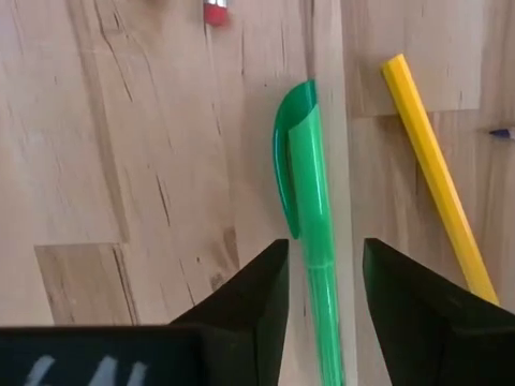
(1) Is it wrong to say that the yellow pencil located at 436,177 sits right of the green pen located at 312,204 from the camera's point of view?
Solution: no
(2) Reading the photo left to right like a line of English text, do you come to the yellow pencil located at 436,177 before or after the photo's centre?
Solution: after
